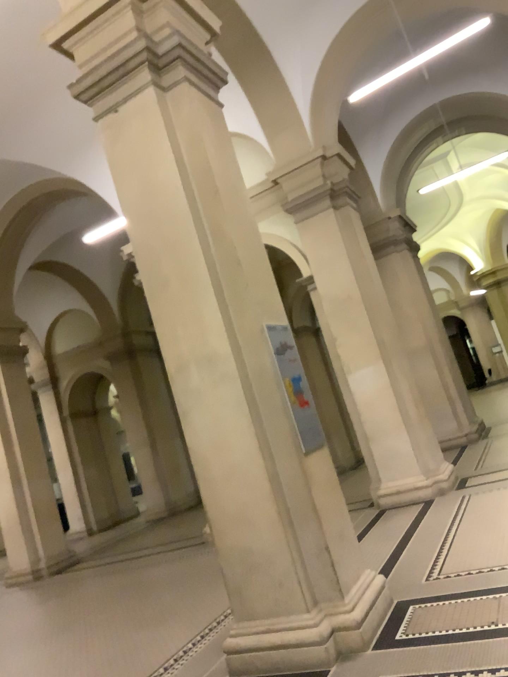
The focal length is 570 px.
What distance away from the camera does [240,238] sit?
3967mm

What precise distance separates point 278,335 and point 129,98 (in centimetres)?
201

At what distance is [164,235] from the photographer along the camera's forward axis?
3920mm

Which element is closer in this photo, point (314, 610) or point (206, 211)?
point (314, 610)

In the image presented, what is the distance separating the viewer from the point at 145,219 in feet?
13.1

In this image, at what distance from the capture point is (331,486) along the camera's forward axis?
3.83 meters

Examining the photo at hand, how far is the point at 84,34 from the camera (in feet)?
13.9

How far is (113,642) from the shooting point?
4.55m

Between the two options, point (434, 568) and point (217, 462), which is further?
point (434, 568)

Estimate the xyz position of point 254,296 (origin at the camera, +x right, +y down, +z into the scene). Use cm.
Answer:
(1, -24, 392)

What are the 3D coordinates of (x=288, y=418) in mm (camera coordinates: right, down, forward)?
(234, 567, 3723)

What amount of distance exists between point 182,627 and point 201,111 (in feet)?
13.2

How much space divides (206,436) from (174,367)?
516 mm

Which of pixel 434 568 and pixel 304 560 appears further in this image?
pixel 434 568

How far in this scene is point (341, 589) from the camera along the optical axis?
3568 millimetres

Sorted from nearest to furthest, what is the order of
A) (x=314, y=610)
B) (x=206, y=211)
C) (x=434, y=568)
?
(x=314, y=610), (x=206, y=211), (x=434, y=568)

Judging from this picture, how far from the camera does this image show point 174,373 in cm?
388

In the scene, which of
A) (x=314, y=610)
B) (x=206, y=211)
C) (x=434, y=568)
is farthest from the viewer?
(x=434, y=568)

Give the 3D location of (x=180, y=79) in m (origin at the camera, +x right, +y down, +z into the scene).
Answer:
(-0.52, -1.79, 4.03)

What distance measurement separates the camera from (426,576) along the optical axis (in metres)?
4.16

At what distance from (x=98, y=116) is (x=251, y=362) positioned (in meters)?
2.18

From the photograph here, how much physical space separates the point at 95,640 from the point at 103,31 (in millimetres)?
4742

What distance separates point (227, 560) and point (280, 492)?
22.8 inches
